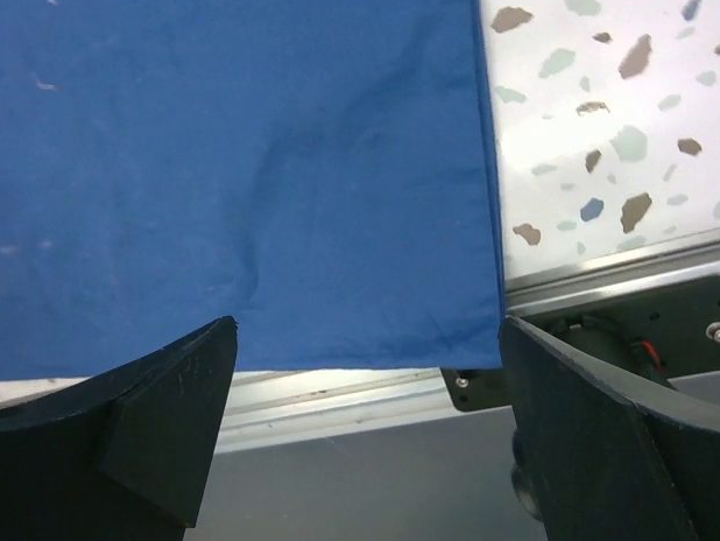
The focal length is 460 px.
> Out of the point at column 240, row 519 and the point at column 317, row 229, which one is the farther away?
the point at column 240, row 519
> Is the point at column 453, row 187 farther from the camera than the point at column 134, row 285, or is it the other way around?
the point at column 134, row 285
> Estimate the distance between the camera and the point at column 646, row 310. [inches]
11.8 inches
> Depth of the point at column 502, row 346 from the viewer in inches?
5.9 inches
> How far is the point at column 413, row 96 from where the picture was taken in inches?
10.4 inches
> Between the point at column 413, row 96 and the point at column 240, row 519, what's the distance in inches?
18.0 inches
